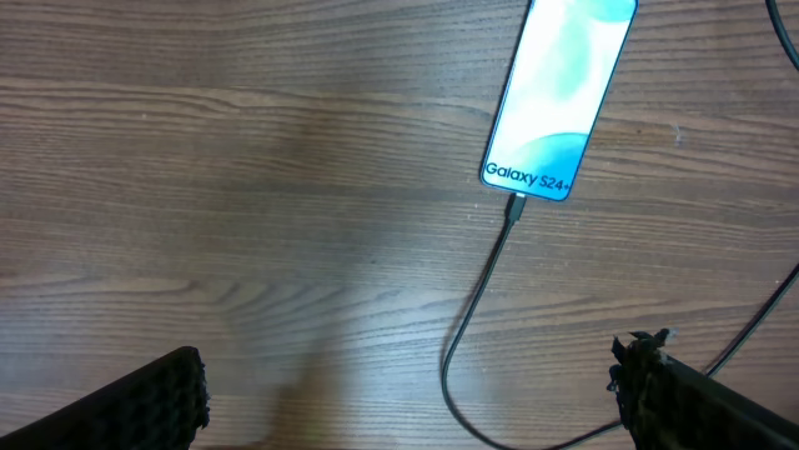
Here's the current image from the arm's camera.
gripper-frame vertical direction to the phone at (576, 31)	up
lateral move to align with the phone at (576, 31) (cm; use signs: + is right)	13
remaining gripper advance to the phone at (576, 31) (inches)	10
